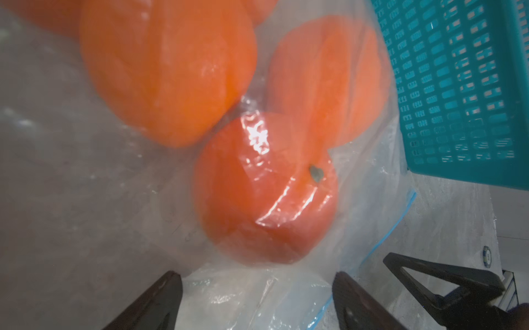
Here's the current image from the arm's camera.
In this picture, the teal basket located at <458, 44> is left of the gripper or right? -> Right.
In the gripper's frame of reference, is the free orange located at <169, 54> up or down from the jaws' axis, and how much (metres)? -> Up: 0.093 metres.
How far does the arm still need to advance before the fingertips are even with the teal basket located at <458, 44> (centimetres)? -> 13.8 centimetres.
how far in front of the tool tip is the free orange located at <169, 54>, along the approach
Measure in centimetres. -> 1.1 centimetres.
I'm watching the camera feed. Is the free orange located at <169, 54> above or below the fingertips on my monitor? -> Above.
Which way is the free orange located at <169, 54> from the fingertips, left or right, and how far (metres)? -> Left: 0.030 metres.
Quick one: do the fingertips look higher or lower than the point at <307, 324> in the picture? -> Higher.
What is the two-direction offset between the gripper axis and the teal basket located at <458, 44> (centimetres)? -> Right: 18.3 centimetres / up: 10.9 centimetres.
